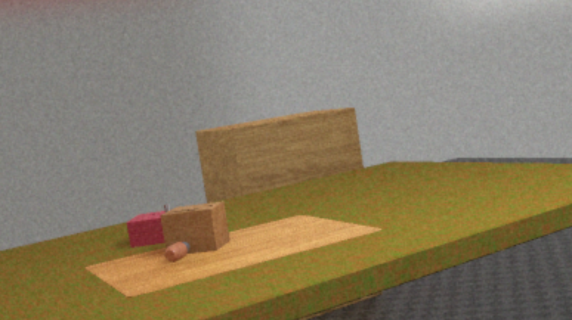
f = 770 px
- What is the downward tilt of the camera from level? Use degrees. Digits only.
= 5
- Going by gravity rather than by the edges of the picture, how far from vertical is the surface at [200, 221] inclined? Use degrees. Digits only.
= 0
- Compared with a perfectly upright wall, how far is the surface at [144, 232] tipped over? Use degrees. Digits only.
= 0
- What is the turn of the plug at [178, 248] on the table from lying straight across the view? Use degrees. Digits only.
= 70
